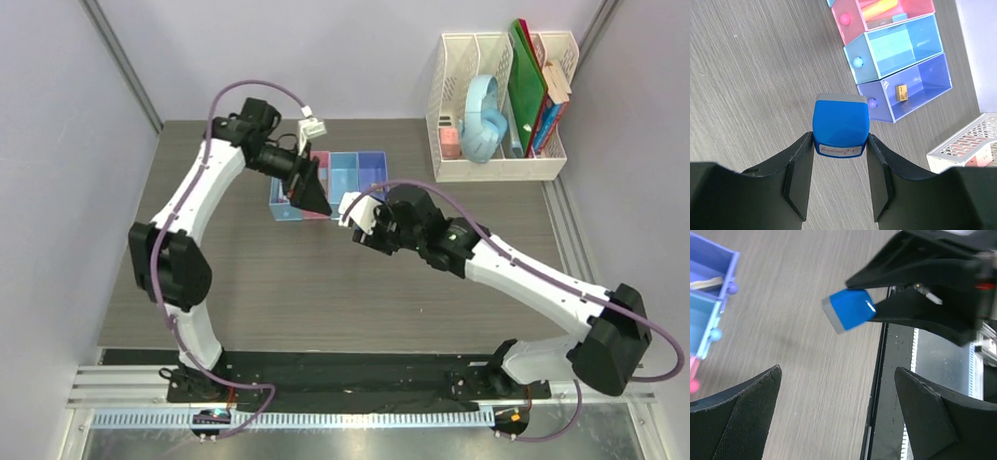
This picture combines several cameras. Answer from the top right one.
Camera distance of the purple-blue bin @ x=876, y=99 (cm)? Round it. 32cm.
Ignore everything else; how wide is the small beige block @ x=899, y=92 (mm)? 26mm.
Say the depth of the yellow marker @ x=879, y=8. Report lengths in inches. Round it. 14in.
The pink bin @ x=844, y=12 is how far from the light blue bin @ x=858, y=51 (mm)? 68mm.
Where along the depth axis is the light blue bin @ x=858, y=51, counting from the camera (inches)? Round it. 12in.
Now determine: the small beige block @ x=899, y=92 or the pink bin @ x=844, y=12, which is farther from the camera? The small beige block.
